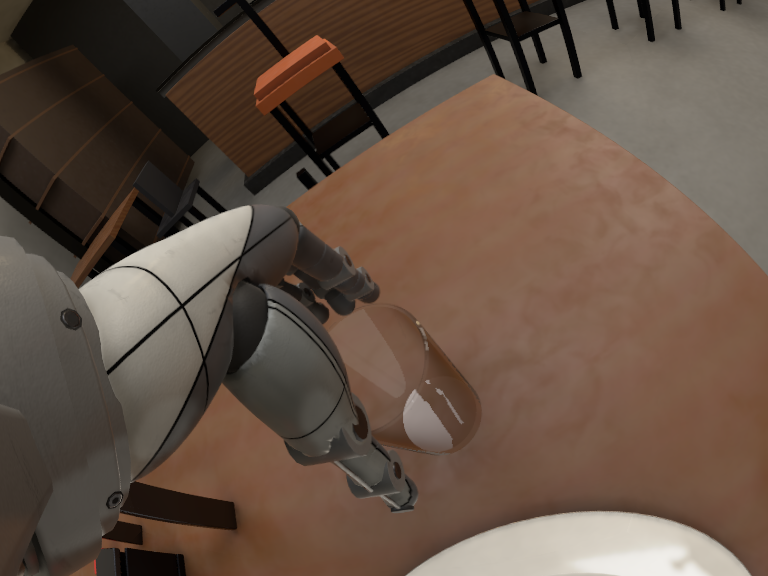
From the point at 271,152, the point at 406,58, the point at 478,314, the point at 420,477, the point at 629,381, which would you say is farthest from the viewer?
the point at 271,152

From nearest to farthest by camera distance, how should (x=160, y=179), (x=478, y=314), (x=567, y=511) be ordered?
(x=567, y=511)
(x=478, y=314)
(x=160, y=179)

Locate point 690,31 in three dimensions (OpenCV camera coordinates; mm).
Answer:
(1926, -1612, 1244)

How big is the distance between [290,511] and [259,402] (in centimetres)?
24.7

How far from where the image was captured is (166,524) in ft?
1.057

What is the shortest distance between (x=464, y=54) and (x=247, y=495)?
2.810 meters

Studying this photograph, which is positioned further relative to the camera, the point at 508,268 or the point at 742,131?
the point at 742,131

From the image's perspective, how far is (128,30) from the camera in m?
3.433

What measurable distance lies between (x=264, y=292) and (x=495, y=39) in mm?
2913

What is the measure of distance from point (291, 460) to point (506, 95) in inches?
19.54

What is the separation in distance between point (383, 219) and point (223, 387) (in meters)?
0.276

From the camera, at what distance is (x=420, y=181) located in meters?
0.403

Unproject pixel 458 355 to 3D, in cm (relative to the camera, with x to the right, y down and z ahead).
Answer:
(5.7, 5.2, 26.9)

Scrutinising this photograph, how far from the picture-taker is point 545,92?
1569mm

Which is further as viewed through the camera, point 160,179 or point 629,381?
point 160,179

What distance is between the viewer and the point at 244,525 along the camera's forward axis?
27.5 centimetres

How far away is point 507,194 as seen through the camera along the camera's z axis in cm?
32.7

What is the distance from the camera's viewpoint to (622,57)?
1421mm

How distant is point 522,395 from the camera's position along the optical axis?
0.746 ft

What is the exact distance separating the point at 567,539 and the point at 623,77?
2.056 metres

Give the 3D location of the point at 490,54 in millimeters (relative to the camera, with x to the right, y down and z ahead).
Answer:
(586, -1285, 1632)

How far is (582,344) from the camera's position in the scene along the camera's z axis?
0.222 meters

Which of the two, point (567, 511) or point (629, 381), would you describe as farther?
point (629, 381)
